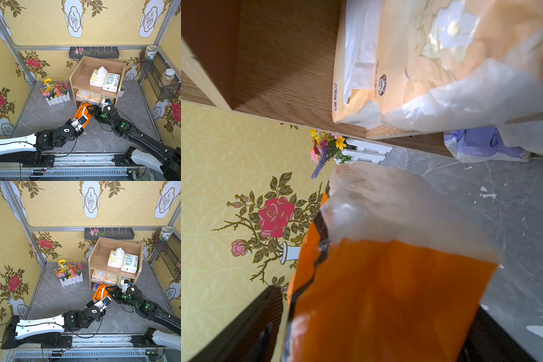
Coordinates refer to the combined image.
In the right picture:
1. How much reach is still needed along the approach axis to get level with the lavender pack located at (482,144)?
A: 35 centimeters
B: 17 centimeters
B
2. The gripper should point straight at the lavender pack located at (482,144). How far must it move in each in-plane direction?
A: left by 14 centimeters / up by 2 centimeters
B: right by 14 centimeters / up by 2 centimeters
B
